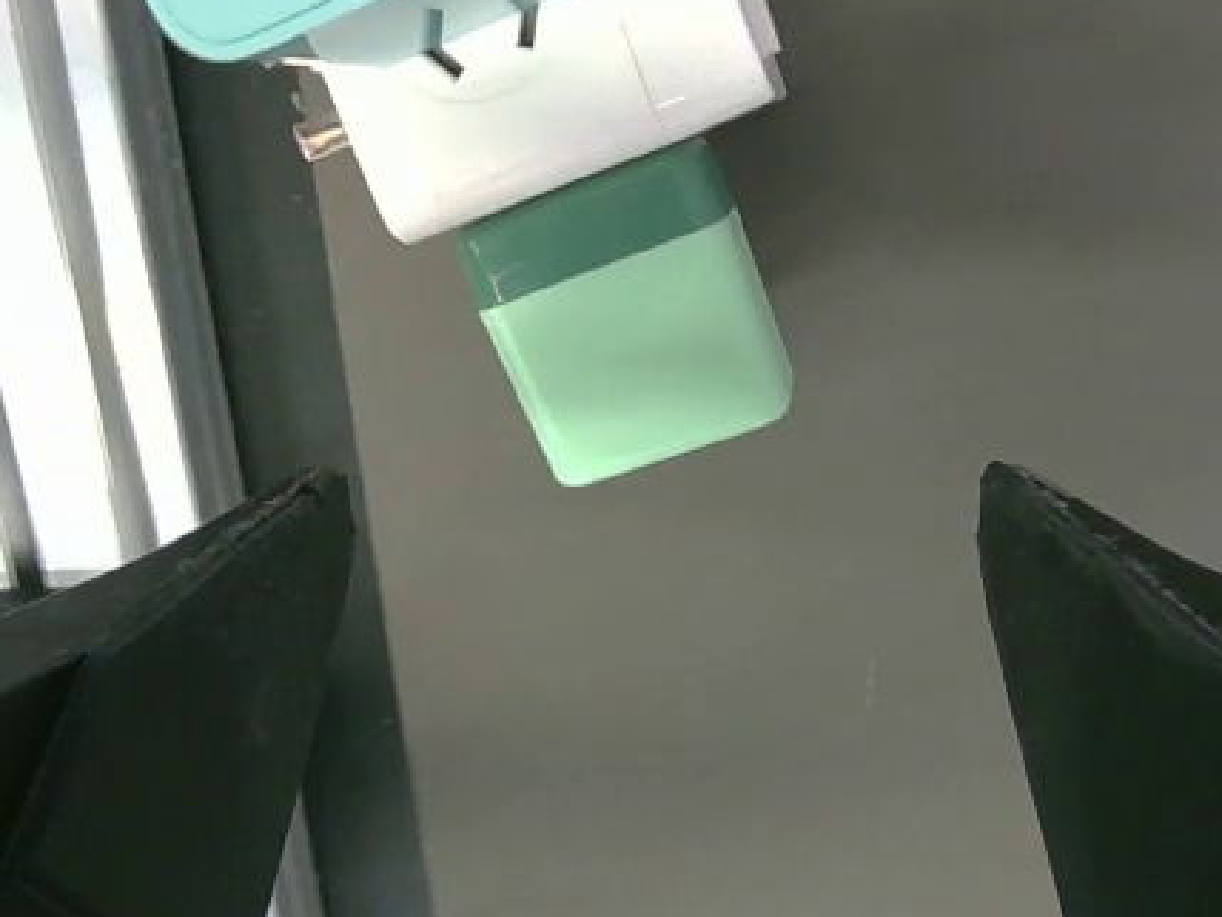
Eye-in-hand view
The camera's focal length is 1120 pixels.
How wide does the green block near (622, 306) measure? Reply in plain English. -> From the image, the width of the green block near (622, 306) is estimated at 41 millimetres.
Could you estimate how far the white socket block near (648, 52) is from the camera? Reply in plain English. -> From the viewpoint of this photo, the white socket block near (648, 52) is 148 millimetres away.
